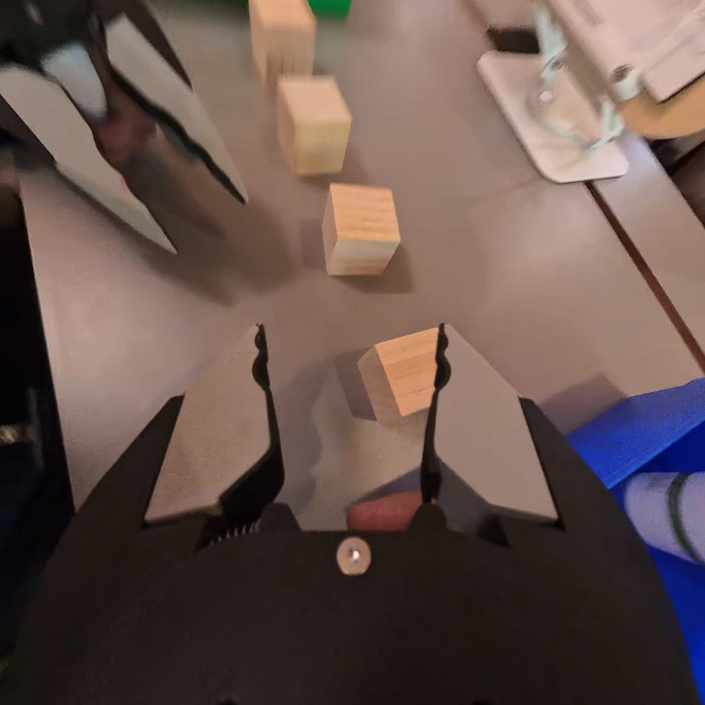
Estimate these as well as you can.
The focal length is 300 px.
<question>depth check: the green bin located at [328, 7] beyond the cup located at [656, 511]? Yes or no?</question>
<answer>yes</answer>
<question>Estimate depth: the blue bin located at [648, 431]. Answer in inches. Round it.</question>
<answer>7</answer>
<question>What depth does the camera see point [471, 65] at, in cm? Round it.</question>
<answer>41</answer>
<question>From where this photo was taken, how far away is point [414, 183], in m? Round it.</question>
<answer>0.32</answer>
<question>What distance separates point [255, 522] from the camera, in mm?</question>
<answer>71</answer>
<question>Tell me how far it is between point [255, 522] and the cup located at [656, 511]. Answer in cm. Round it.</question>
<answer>33</answer>
